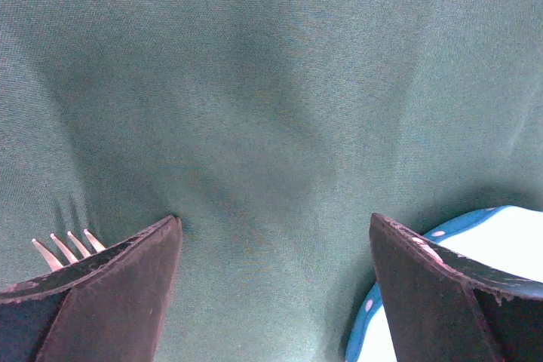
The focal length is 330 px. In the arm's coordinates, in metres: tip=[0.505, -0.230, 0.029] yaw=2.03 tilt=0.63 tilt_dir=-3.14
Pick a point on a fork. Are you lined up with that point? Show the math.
Fork: at (50, 258)
Where the gripper would land, going straight down: (265, 211)
Offset right in the image ≈ -0.094 m
Offset up in the image ≈ -0.008 m
Image right, in the arm's axes = (cos(yaw), sin(yaw)) = (cos(2.03), sin(2.03)) = (-0.443, 0.896)
Image up, in the arm's axes = (-sin(yaw), cos(yaw)) = (-0.896, -0.443)
Move = offset right · image right + offset up · image up = -0.094 · (-0.443, 0.896) + (-0.008) · (-0.896, -0.443) = (0.049, -0.081) m
Target = tip + move = (0.505, -0.230) + (0.049, -0.081) = (0.554, -0.311) m
Distance to move = √(0.049² + (-0.081)²) = 0.095 m
Lined up (within 0.02 m)? 0.095 ≥ 0.02, so no
